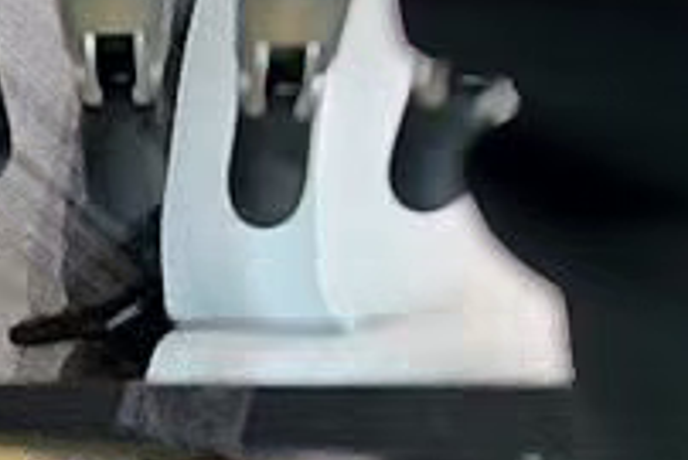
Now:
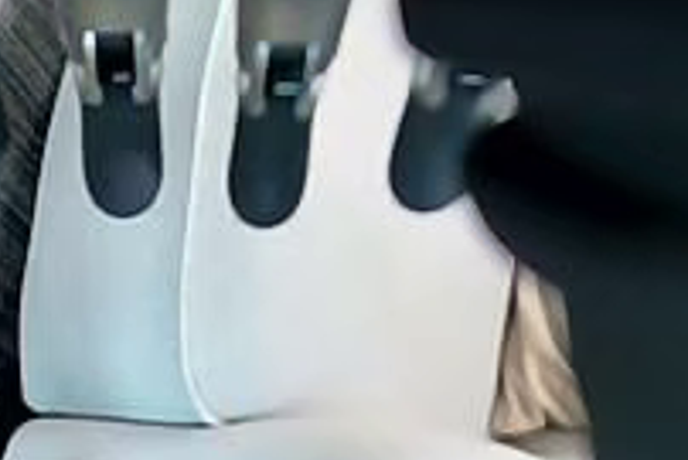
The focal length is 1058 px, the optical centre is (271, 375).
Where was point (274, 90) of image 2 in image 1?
on the gripper
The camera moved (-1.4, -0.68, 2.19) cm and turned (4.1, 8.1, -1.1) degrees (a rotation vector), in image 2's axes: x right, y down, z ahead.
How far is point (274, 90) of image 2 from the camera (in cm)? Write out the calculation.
Match in image 1: it moves with the camera, so can't triangulate
Depth ~ 14.9 cm
